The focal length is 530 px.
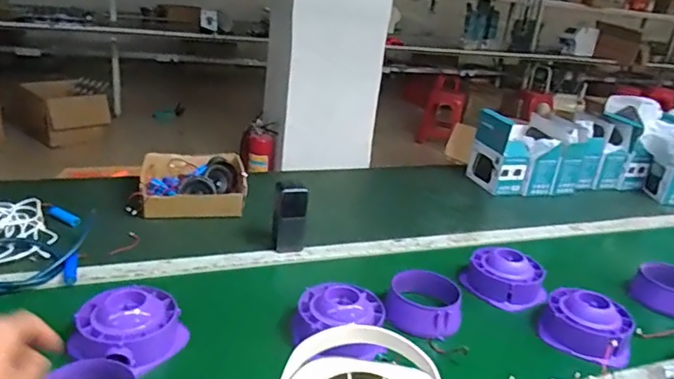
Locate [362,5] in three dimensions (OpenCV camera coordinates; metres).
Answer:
(0.117, -0.836, 2.413)

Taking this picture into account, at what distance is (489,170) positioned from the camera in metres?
1.406

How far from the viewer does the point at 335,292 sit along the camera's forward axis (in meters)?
0.793

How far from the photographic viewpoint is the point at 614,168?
149.9 centimetres

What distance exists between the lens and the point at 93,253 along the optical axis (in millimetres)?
913

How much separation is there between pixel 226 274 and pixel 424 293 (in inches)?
13.36

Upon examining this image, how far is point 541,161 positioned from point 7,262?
1205 mm

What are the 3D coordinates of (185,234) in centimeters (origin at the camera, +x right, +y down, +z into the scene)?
(-30.5, 9.0, 106.6)

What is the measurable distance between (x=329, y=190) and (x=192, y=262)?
48.7cm

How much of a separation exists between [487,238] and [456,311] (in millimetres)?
384

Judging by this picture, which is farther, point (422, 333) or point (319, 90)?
point (319, 90)

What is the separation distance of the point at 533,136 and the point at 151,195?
0.996 metres

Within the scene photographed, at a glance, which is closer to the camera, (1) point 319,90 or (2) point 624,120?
(2) point 624,120

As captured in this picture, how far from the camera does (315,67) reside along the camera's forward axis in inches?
98.60

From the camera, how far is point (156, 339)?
71.2cm

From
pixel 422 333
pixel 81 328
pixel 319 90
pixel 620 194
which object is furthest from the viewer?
pixel 319 90

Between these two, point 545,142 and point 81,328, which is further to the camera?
point 545,142

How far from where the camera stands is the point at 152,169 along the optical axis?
3.908 ft

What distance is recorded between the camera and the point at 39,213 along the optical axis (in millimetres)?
1007

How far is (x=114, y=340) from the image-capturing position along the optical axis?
688mm

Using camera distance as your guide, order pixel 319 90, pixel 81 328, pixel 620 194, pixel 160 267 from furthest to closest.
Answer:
pixel 319 90
pixel 620 194
pixel 160 267
pixel 81 328

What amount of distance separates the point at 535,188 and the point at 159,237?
963mm

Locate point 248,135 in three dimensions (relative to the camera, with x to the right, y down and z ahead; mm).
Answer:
(-465, -285, 2771)
